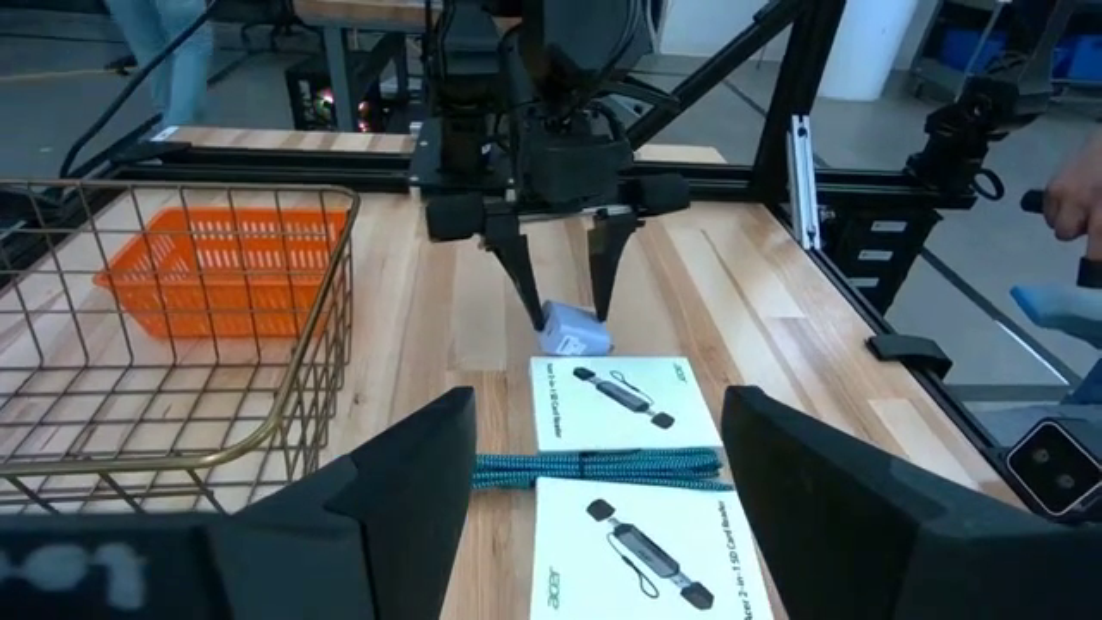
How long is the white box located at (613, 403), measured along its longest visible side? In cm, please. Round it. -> Around 11cm
